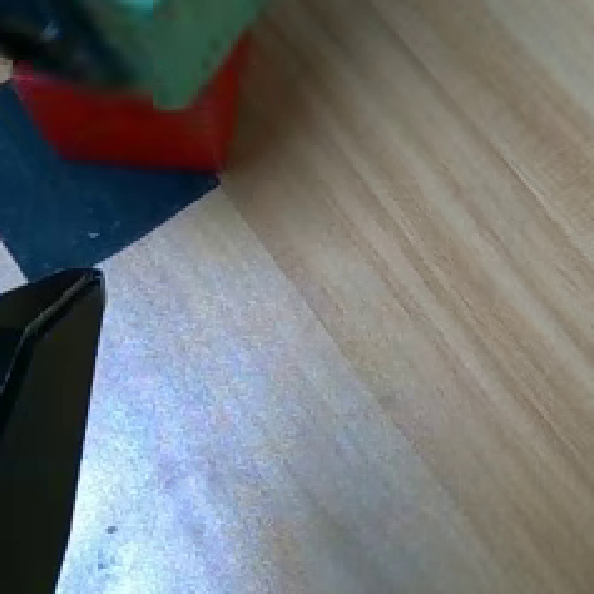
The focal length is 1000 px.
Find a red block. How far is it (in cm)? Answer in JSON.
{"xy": [134, 121], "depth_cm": 20.8}
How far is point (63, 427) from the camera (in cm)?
10.9
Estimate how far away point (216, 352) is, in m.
0.215
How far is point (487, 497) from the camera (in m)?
0.202
